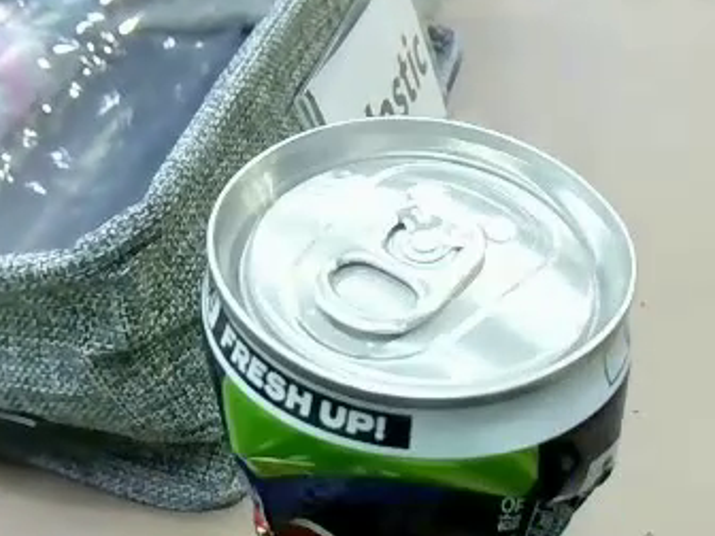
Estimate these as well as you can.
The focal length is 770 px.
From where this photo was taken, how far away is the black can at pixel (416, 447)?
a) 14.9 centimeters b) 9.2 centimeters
b
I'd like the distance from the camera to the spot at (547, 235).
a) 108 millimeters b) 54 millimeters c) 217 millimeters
a
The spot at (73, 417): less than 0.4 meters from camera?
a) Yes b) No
a
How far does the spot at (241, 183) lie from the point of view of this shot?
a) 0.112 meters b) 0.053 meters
a
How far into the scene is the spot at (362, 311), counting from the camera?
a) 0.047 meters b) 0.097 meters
b
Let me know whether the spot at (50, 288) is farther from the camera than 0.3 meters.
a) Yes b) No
b
